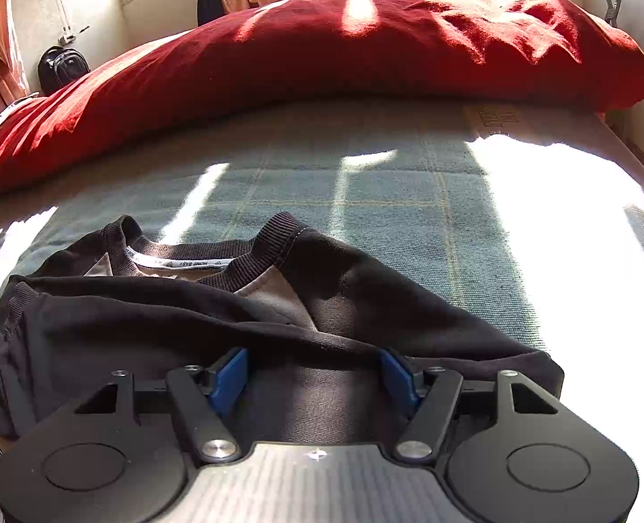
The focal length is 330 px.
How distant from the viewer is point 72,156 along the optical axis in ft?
1.474

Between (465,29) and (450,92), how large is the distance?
0.332 ft

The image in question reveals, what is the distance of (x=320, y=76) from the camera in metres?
0.358

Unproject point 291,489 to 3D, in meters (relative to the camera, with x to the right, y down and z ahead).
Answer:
(-0.005, 0.036, 0.044)

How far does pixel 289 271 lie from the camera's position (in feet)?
0.612

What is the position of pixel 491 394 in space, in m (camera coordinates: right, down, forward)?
(0.050, 0.038, 0.081)

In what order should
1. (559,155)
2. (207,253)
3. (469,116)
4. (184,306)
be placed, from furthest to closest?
1. (469,116)
2. (559,155)
3. (207,253)
4. (184,306)

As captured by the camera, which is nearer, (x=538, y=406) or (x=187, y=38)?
(x=538, y=406)

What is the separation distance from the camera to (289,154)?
0.310 metres

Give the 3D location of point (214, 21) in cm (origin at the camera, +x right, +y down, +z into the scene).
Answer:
(-22.4, -51.8, 54.2)

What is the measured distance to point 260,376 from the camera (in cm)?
14.7

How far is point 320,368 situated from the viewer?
148 millimetres

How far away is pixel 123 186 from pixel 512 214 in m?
0.418

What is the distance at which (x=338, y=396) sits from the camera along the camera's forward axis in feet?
0.453

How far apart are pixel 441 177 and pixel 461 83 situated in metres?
0.180

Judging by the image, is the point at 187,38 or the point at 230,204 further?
the point at 187,38

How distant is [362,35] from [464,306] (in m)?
0.327

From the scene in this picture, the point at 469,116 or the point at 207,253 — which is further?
the point at 469,116

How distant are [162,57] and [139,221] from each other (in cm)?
31.3

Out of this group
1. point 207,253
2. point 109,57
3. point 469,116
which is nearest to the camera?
point 207,253

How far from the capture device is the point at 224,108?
0.401 meters

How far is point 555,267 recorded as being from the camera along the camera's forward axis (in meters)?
0.175

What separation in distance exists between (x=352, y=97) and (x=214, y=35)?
0.740ft
